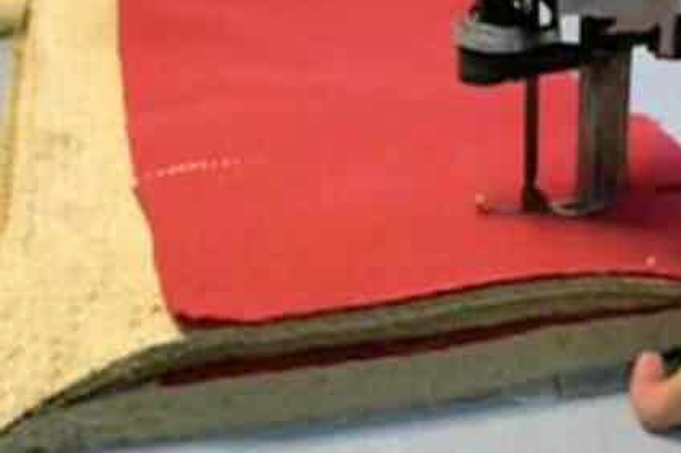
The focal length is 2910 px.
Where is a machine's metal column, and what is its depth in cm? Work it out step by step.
Pixel: (603, 130)
Opposite edges: (596, 209), (609, 52)
Apparent span = √((609 − 596)² + (209 − 52)²) = 158 px
Physical span ≈ 10.5 cm
Distance = focal length × physical span / apparent span = 2910 × 10.5 / 158 = 193.4 cm
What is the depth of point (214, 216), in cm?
187.7
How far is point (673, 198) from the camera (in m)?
1.966
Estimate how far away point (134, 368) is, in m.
1.753
